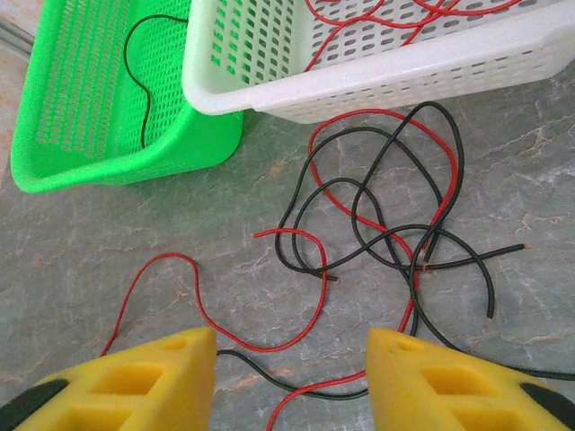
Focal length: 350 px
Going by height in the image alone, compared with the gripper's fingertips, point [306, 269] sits higher.
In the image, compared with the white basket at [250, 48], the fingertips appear lower.
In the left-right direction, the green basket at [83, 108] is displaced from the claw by 0.25 m left.
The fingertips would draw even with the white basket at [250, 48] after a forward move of 0.24 m.
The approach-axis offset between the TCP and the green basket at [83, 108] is 0.36 m.
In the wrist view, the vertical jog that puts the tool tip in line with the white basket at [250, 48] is 0.07 m up.
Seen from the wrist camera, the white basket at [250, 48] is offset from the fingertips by 0.03 m left.
